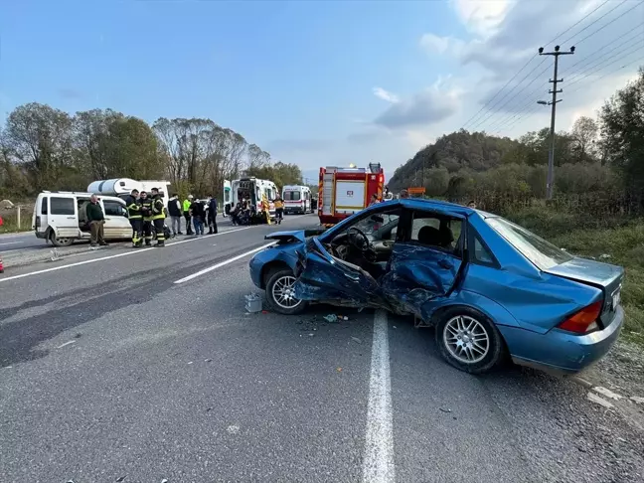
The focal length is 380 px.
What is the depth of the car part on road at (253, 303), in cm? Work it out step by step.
Endpoints: (253, 292), (253, 313)
Physical span: about 29.0 cm
Span in pixels = 313 - 292 = 21 px
Distance = focal length * physical span / span in pixels = 380 * 29.0 / 21 = 524.8 cm
